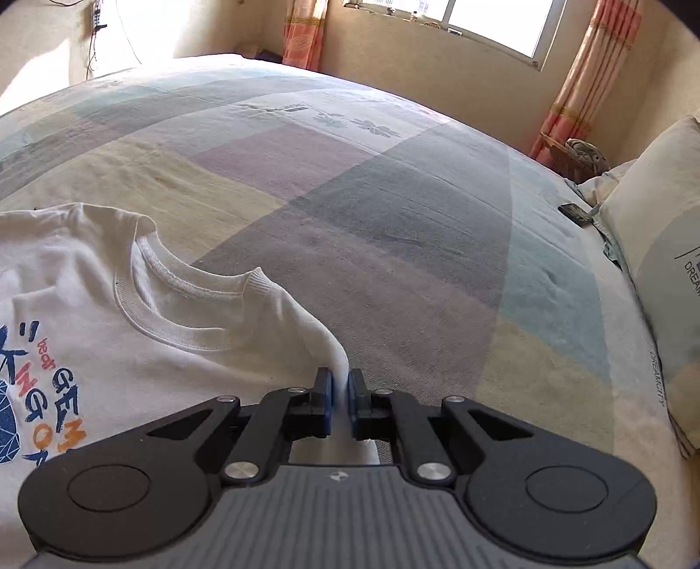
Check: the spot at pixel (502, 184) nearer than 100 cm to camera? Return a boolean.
True
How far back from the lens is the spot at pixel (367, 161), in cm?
Close to 46.5 cm.
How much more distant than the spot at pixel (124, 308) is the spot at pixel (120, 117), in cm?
Approximately 27.0 cm.
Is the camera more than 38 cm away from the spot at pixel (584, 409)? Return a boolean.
False
